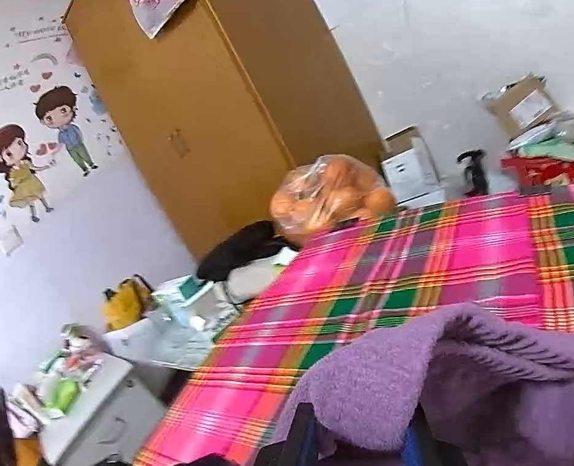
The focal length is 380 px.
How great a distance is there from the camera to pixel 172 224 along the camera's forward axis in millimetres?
1696

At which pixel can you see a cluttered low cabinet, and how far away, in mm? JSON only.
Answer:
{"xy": [106, 399], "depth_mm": 960}

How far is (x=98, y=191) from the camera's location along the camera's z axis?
1.539m

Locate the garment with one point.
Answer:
(516,405)

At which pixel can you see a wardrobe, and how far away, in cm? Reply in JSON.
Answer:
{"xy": [216, 86], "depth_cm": 112.5}

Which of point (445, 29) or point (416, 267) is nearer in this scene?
point (416, 267)

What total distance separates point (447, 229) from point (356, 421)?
0.410 metres

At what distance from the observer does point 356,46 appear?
137.4 centimetres

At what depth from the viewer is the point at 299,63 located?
1278 millimetres

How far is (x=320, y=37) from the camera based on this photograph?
55.34 inches

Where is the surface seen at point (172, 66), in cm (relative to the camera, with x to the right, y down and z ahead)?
(-40.8, -58.4, 116.8)

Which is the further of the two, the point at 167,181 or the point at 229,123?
the point at 167,181

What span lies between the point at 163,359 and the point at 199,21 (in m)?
0.989

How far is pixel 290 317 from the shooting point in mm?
470

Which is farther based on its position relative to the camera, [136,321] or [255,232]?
[136,321]

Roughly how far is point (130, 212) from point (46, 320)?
606 millimetres

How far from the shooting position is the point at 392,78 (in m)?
1.372

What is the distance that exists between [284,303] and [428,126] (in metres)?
1.164

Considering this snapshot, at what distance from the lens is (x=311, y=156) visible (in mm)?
1235

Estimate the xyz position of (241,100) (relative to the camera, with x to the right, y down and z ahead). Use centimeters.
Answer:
(-15.1, -41.0, 110.7)
